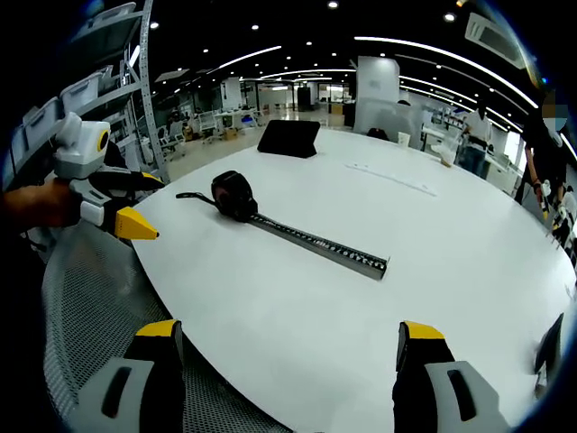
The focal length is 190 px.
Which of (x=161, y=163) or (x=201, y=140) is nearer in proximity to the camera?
(x=161, y=163)

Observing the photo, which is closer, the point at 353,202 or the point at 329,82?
the point at 353,202

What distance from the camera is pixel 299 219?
348 mm

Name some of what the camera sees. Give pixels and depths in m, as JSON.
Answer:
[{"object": "case", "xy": [234, 193], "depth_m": 0.318}]

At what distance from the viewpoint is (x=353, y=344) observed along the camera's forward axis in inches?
6.82

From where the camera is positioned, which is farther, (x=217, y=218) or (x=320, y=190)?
(x=320, y=190)

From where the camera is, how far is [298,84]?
4608mm

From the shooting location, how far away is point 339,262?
0.265m

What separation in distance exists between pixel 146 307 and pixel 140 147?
1.412 m

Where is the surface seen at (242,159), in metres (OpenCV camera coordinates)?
(-0.178, -0.252, 0.641)

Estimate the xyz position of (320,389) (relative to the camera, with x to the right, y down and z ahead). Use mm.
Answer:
(28, 157, 137)

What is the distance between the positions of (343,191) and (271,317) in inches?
12.95

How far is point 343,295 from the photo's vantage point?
22.4 centimetres

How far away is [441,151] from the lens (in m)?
0.680

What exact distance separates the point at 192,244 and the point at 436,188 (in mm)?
685

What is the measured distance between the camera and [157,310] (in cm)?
21.1

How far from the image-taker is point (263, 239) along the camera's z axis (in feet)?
1.012

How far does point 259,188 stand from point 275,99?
5.713 metres
